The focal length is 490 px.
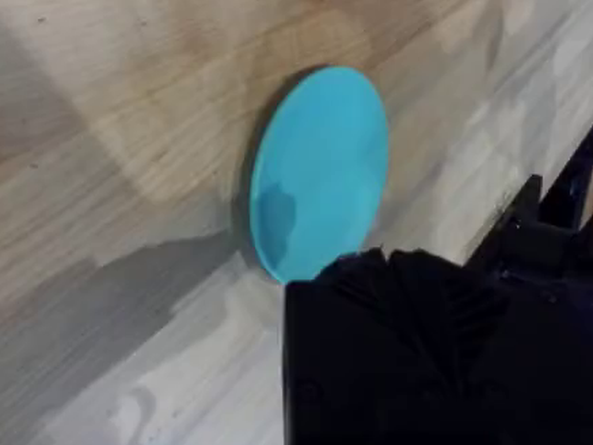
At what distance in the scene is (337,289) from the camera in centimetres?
16.2

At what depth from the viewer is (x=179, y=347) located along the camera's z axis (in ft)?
0.712

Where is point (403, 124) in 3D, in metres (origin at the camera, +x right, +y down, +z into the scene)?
(0.069, -0.063, 0.322)

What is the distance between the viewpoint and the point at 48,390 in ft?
0.562

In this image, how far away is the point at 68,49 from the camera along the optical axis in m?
0.147

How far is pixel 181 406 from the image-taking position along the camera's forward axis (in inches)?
8.97

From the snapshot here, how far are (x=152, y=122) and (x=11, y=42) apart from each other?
0.052 metres

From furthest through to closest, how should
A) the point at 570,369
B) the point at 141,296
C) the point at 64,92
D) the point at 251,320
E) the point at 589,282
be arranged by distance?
the point at 589,282 > the point at 251,320 > the point at 141,296 > the point at 64,92 > the point at 570,369

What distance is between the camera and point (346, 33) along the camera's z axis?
0.252 m

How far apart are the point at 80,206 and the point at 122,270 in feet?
0.102

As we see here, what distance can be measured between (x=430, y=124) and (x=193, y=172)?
0.213m

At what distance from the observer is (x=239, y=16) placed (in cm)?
19.6

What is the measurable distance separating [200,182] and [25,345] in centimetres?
8.7

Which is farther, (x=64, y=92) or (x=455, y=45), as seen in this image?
(x=455, y=45)

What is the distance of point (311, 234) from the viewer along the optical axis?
26.3 cm

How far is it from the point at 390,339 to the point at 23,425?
0.130 m

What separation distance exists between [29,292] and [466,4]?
0.328 meters

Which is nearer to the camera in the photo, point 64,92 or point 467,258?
point 64,92

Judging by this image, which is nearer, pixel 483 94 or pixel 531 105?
pixel 483 94

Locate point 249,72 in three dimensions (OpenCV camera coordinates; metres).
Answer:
(-0.020, -0.063, 0.207)

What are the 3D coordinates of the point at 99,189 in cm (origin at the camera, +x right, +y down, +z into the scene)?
(-6.8, -1.1, 16.7)

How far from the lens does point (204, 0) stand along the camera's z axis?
0.181m

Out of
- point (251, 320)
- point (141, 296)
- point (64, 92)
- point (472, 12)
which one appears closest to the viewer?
point (64, 92)
